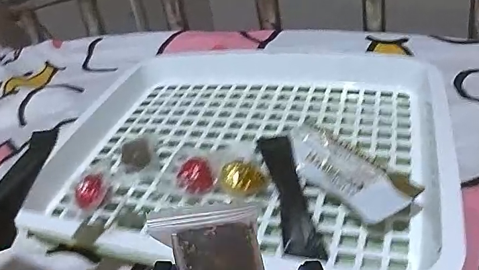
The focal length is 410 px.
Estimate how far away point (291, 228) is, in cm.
24.2
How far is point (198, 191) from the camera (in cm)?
28.5
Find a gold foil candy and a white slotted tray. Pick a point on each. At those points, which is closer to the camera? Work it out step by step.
Gold foil candy: pixel (241, 176), depth: about 27.4 cm
White slotted tray: pixel (383, 104), depth: about 34.6 cm
Comparison: 27.4 < 34.6
Closer to the camera: gold foil candy
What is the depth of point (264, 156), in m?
0.288
